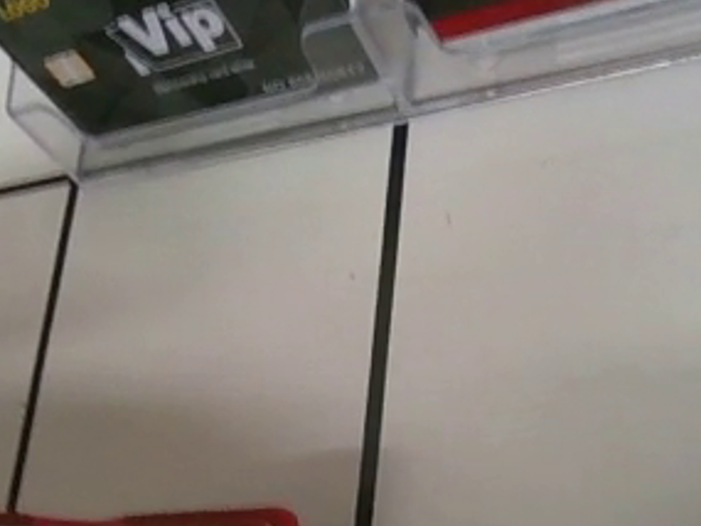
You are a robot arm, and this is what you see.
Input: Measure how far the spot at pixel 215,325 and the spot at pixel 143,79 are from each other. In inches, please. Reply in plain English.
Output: My estimate is 2.5 in.
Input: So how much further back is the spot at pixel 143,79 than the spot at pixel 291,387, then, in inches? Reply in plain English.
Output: Estimated 1.3 in.
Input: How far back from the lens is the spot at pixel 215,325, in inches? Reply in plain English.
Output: It's about 9.1 in away.
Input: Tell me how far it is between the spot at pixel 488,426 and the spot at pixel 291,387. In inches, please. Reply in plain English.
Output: Close to 1.8 in.
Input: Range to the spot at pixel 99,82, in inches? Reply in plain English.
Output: About 9.7 in from the camera.
